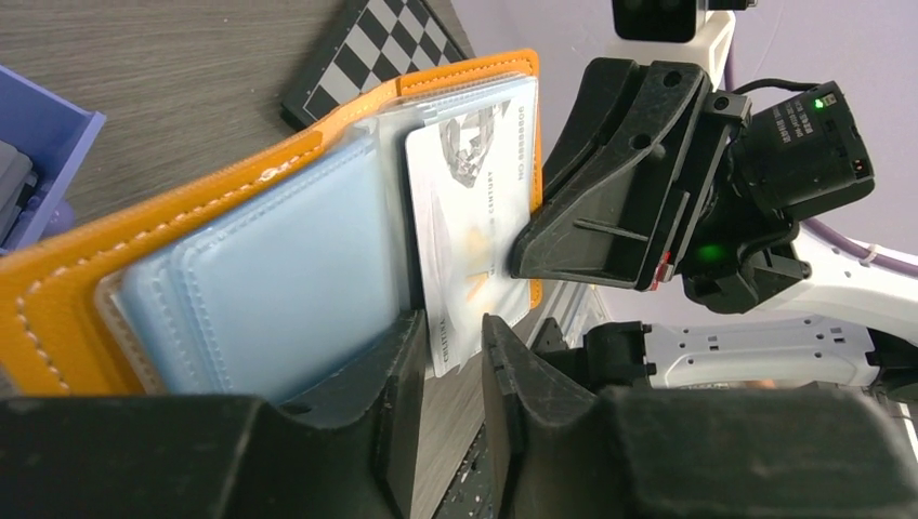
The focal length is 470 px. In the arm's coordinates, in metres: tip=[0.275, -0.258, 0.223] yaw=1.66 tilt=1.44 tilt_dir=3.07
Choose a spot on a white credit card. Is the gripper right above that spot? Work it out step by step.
White credit card: pixel (470, 151)
Going straight down, the gripper lands at: (449, 318)
Gap right in the image: about -0.024 m, after correcting for the viewing angle (in raw pixels, the point is right of the landing spot)
Gap up in the image: about 0.038 m
Image right, in the arm's axes = (cos(yaw), sin(yaw)) = (cos(1.66), sin(1.66)) = (-0.089, 0.996)
Image up, in the arm's axes = (-sin(yaw), cos(yaw)) = (-0.996, -0.089)
Move = gap right * image right + gap up * image up = -0.024 * (-0.089, 0.996) + 0.038 * (-0.996, -0.089) = (-0.036, -0.027) m
Goal = tip + move = (0.275, -0.258) + (-0.036, -0.027) = (0.239, -0.285) m
Length of the move = sqrt((-0.036)^2 + (-0.027)^2) = 0.045 m
Lined up (within 0.02 m)? 0.045 >= 0.02, so no
